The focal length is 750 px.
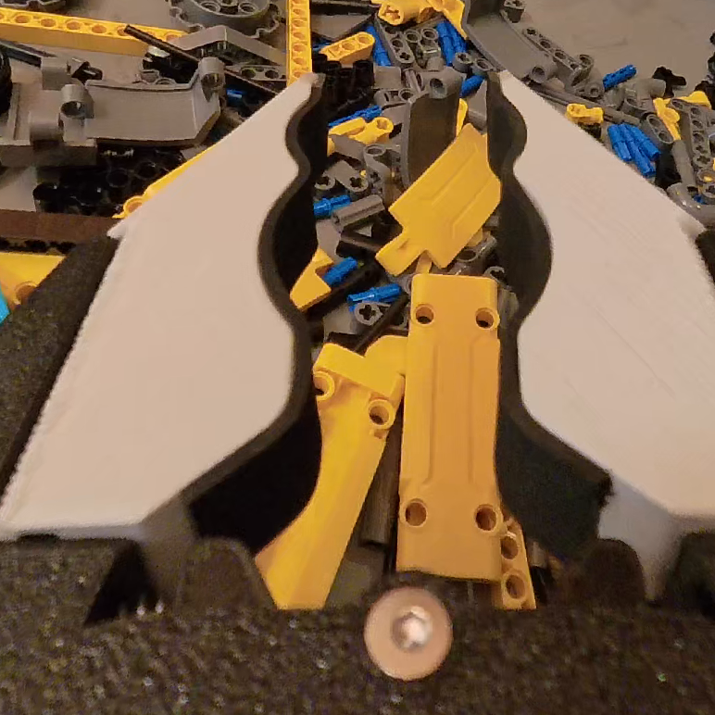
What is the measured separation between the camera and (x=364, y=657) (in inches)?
2.30

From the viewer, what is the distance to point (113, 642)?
6.0cm

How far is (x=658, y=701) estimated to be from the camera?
0.055 m

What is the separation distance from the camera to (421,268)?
0.221 m

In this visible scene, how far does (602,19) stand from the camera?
12.18 inches

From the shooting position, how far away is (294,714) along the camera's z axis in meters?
0.056

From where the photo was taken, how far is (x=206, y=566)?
0.067m
